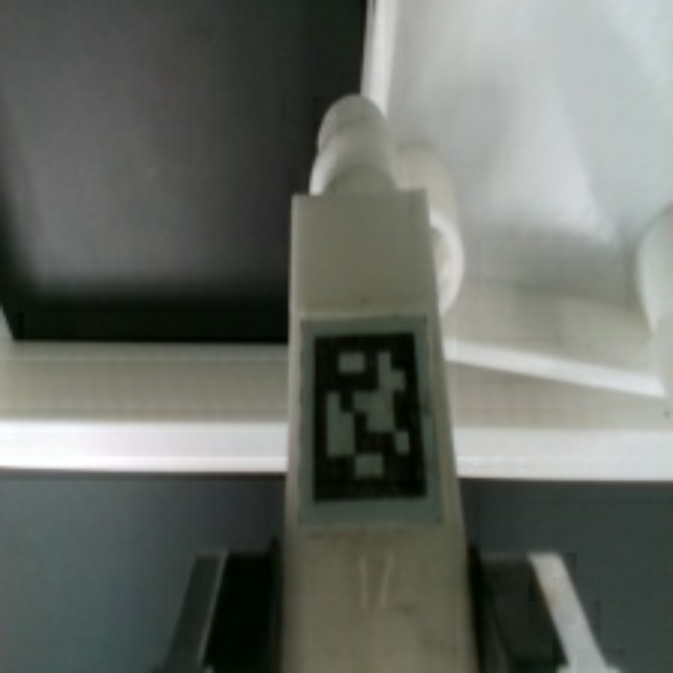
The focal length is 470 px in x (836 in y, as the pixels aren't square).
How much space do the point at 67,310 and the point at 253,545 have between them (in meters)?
0.137

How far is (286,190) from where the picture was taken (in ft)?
0.661

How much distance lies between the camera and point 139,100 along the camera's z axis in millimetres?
187

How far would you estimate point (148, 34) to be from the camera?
0.578ft

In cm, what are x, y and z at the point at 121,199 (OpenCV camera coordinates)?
(-9.5, -3.2, 20.5)

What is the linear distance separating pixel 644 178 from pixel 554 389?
0.063 metres

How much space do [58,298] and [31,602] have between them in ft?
0.619

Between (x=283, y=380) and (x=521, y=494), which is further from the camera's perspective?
(x=521, y=494)

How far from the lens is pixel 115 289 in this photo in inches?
8.85

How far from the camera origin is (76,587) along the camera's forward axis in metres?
0.334

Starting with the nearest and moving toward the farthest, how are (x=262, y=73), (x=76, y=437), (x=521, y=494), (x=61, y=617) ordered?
(x=262, y=73), (x=76, y=437), (x=521, y=494), (x=61, y=617)

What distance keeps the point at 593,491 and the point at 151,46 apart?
26.4 centimetres

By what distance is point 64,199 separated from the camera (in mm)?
206

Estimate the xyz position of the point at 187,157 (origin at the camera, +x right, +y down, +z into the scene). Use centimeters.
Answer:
(-6.3, -4.0, 19.6)

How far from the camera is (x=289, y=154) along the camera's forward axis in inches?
7.67

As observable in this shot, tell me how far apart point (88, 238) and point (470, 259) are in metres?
0.170

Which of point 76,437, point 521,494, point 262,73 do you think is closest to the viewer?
point 262,73

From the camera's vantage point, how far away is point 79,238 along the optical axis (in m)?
0.214

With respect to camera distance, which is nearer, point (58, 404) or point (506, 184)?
point (506, 184)

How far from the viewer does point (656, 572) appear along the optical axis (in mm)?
308

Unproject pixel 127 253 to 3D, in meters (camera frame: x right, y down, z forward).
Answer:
(-0.097, -0.020, 0.217)

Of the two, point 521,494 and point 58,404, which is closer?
point 58,404

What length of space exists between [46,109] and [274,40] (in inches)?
3.70
